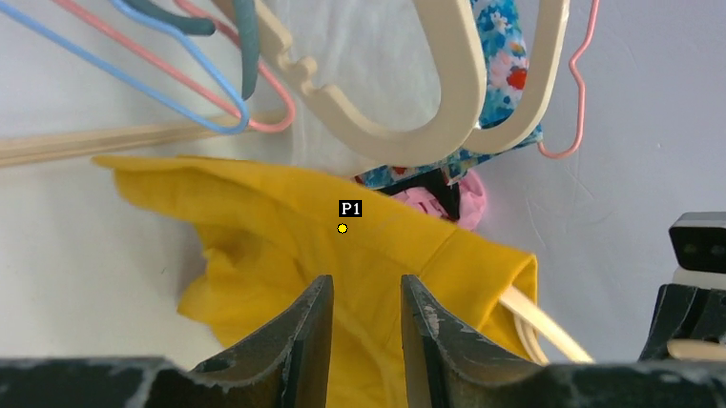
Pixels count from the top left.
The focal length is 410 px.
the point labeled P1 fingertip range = 94 mm
